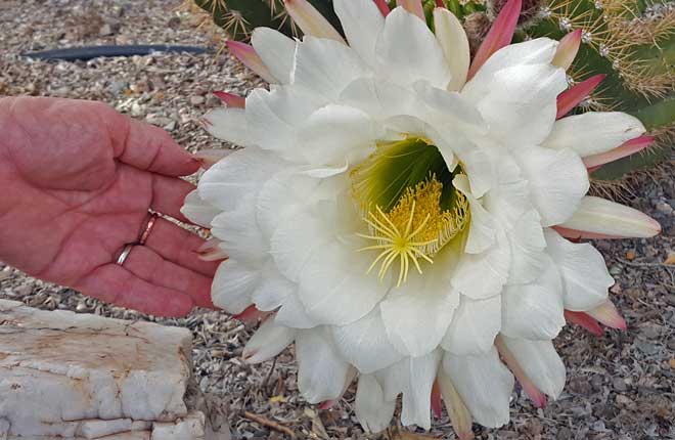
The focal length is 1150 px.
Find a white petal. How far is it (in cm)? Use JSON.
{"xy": [612, 219], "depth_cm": 49.4}
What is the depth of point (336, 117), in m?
0.486
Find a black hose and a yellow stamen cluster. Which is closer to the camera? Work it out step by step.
Black hose: pixel (111, 52), depth ≈ 113.3 cm
Yellow stamen cluster: pixel (414, 228), depth ≈ 55.4 cm
Comparison: 55.4 < 113.3
Closer: yellow stamen cluster
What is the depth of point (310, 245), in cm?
51.8
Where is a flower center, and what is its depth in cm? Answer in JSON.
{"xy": [408, 205], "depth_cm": 56.4}
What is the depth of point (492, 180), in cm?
48.3
